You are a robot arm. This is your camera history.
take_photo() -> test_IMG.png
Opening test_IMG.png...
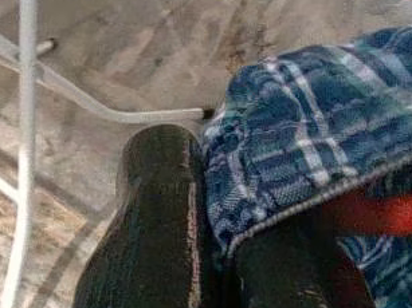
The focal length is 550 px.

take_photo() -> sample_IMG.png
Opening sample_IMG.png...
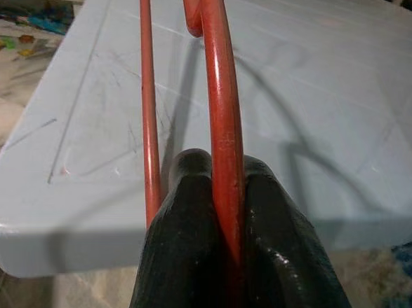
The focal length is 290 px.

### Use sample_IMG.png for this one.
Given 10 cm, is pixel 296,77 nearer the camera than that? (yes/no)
no

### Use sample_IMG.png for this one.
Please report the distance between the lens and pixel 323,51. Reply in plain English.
38.5 cm.

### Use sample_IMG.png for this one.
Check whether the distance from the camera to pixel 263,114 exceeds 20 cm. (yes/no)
yes

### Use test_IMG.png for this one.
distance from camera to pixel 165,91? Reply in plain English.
The depth is 119.8 cm.

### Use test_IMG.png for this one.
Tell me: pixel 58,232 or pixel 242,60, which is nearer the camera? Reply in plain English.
Looks like pixel 58,232.

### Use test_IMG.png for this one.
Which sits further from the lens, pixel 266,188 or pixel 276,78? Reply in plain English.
Pixel 276,78 is farther.

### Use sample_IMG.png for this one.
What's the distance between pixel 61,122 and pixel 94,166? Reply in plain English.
~4.8 cm

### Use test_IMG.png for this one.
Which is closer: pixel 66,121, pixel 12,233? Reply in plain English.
Pixel 12,233 is closer to the camera.

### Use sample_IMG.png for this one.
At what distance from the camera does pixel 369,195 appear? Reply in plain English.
It's 19.0 cm away.

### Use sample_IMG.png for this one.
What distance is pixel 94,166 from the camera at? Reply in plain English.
The depth is 16.4 cm.

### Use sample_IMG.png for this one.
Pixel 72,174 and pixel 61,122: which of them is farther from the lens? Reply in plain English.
Probably pixel 61,122.

